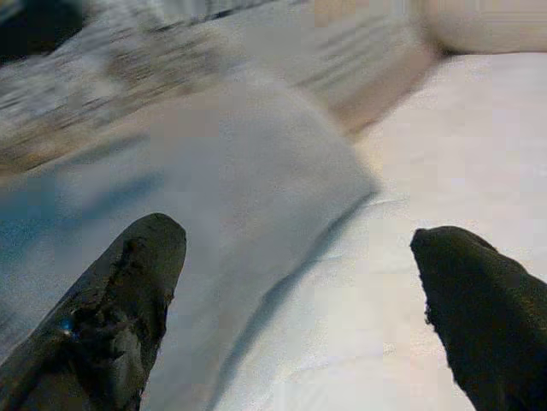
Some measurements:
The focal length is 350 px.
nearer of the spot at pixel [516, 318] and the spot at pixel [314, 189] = spot at pixel [516, 318]
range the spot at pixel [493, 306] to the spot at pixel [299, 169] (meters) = 0.29
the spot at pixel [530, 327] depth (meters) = 0.06
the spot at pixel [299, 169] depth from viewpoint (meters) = 0.35
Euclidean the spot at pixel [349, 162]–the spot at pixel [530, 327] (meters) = 0.36
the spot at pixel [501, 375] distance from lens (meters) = 0.07
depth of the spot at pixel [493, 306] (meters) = 0.07
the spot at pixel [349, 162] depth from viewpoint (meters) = 0.41
